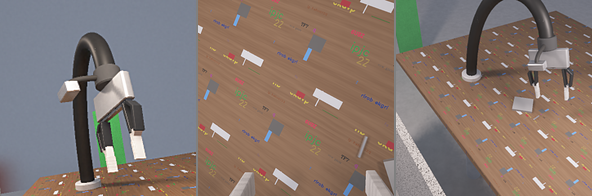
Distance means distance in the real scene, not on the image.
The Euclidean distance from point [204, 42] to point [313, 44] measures 21.9 cm.
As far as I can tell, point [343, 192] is 26.9 cm from the camera.
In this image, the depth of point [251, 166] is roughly 32.8 cm.
